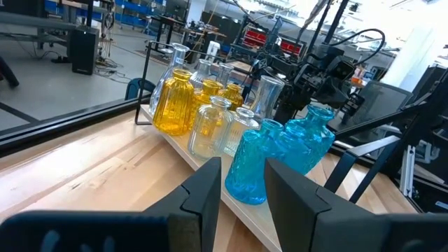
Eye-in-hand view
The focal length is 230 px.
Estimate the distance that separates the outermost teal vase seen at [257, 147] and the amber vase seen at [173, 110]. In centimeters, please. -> 17.9 cm.
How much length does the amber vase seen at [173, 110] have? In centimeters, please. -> 11.6 cm.
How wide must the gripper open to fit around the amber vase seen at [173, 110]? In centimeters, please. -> 5.4 cm.
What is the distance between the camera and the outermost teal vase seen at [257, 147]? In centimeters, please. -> 28.7 cm.
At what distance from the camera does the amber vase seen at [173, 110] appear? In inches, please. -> 15.6 in.
